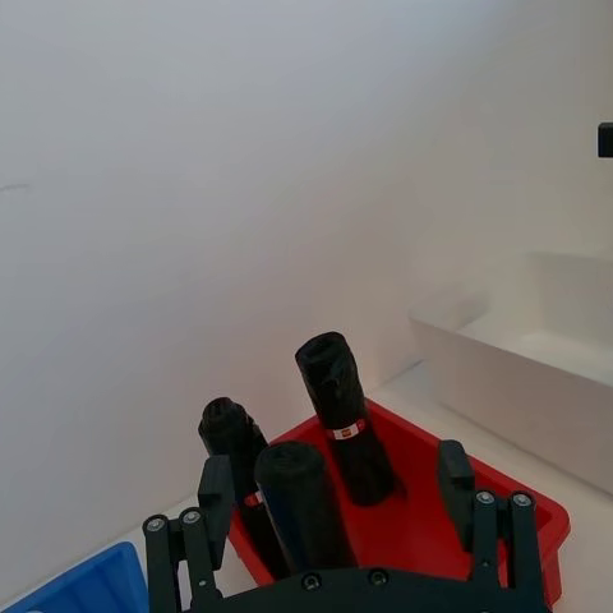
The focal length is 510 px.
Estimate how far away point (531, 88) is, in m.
0.674
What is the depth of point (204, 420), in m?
0.361
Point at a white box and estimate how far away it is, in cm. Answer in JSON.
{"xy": [568, 411], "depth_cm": 38.3}
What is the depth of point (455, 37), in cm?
60.2
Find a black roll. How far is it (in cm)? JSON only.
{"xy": [327, 364], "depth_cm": 39.3}
